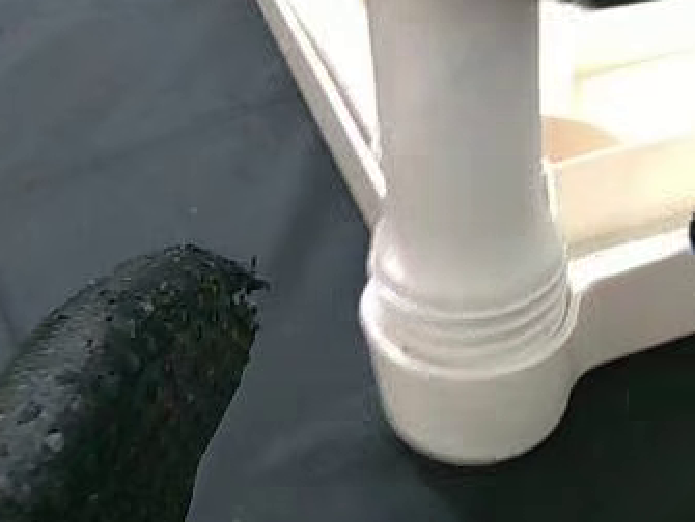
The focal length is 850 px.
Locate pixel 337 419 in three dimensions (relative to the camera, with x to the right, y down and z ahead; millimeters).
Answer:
(-2, 45, 248)

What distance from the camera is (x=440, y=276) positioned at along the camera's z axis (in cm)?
19.9

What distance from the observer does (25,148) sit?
0.40 meters

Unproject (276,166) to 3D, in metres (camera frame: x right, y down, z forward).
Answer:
(-0.029, -0.039, 0.361)

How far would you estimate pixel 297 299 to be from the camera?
0.957 ft

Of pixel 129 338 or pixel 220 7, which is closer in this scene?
pixel 129 338

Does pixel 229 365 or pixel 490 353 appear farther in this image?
pixel 490 353

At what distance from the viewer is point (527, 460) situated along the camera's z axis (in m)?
0.23

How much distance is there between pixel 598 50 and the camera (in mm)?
372

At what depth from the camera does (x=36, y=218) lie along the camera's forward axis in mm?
355

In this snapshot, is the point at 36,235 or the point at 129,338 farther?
the point at 36,235

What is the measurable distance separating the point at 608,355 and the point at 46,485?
7.94 inches

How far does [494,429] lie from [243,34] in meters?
0.32

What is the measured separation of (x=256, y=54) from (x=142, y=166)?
0.11 m

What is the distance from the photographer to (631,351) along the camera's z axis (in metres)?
0.24

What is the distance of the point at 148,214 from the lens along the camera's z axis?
34.7 centimetres

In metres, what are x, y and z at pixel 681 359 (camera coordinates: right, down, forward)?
(0.096, 0.029, 0.241)

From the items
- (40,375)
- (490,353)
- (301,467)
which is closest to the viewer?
(40,375)

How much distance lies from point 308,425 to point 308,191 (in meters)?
0.12

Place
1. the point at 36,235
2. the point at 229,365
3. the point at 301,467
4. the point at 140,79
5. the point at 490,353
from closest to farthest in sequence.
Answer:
the point at 229,365, the point at 490,353, the point at 301,467, the point at 36,235, the point at 140,79

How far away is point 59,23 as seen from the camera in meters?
0.52

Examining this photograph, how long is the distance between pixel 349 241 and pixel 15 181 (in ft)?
0.52

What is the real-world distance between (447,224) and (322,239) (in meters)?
0.13
